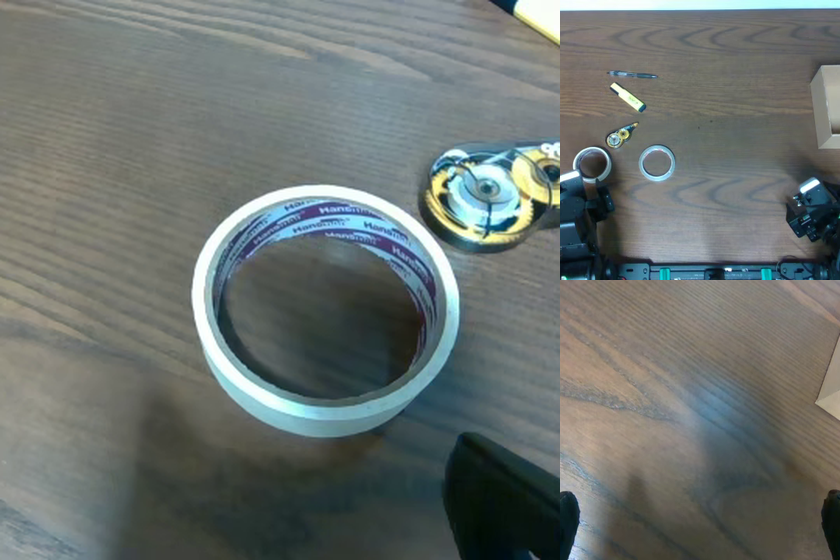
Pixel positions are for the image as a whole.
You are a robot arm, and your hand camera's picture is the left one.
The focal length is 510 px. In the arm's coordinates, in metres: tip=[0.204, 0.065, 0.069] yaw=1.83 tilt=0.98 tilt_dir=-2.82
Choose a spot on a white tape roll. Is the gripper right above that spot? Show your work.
White tape roll: at (325, 312)
Where the gripper would land: (225, 505)
Gap right in the picture ≈ 0.039 m
Gap up in the picture ≈ 0.069 m
Picture right, in the arm's axes = (cos(yaw), sin(yaw)) = (cos(1.83), sin(1.83)) = (-0.256, 0.967)
Picture up, in the arm's axes = (-sin(yaw), cos(yaw)) = (-0.967, -0.256)
Move = gap right × picture right + gap up × picture up = 0.039 × (-0.256, 0.967) + 0.069 × (-0.967, -0.256) = (-0.077, 0.020) m
New position = tip + move = (0.204, 0.065) + (-0.077, 0.020) = (0.127, 0.085) m
Length of the move = √((-0.077)² + 0.020²) = 0.080 m
Lined up (within 0.02 m)? 0.080 ≥ 0.02, so no
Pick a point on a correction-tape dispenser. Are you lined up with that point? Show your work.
Correction-tape dispenser: at (517, 184)
Where the gripper would land: (225, 505)
Gap right in the picture ≈ 0.119 m
Gap up in the picture ≈ 0.117 m
Picture right, in the arm's axes = (cos(yaw), sin(yaw)) = (cos(1.83), sin(1.83)) = (-0.256, 0.967)
Picture up, in the arm's axes = (-sin(yaw), cos(yaw)) = (-0.967, -0.256)
Move = gap right × picture right + gap up × picture up = 0.119 × (-0.256, 0.967) + 0.117 × (-0.967, -0.256) = (-0.144, 0.085) m
New position = tip + move = (0.204, 0.065) + (-0.144, 0.085) = (0.060, 0.150) m
Length of the move = √((-0.144)² + 0.085²) = 0.167 m
Lined up (within 0.02 m)? 0.167 ≥ 0.02, so no
